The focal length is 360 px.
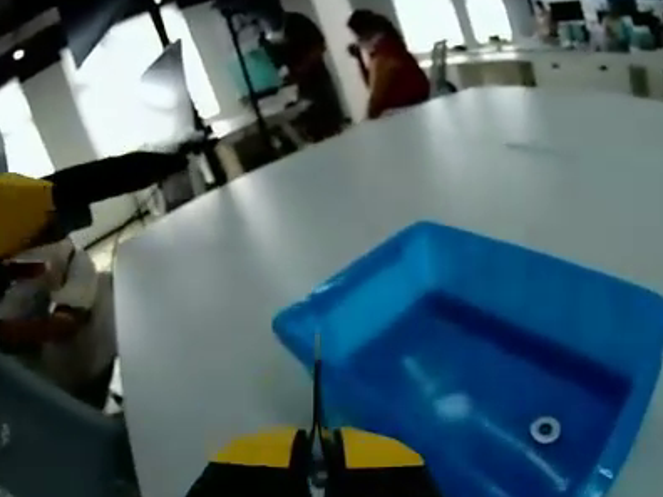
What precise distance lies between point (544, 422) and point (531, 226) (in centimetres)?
19.6

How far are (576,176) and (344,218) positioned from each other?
282 millimetres

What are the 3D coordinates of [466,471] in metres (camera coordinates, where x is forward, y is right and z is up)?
(0.091, 0.044, -0.071)

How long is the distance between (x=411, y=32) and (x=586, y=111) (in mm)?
4566

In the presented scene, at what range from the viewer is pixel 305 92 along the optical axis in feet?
7.433

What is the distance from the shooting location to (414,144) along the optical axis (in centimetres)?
59.2

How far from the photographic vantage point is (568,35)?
3.244 meters

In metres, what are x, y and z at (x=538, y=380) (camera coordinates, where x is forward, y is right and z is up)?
(0.153, 0.109, -0.068)

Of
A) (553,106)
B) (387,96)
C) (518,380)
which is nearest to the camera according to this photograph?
(518,380)

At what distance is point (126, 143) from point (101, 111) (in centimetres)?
50.4

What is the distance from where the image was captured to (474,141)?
523 mm

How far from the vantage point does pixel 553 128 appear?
1.651 feet

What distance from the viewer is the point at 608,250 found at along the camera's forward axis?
217 mm

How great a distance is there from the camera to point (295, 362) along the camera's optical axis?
22.4cm

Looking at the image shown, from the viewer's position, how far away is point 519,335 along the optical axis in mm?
180

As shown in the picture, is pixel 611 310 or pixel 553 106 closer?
pixel 611 310

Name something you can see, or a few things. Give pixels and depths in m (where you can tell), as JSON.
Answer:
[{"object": "tweezers", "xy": [315, 395]}, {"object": "blue container", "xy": [479, 360], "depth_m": 0.179}]

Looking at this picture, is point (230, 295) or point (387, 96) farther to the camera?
point (387, 96)
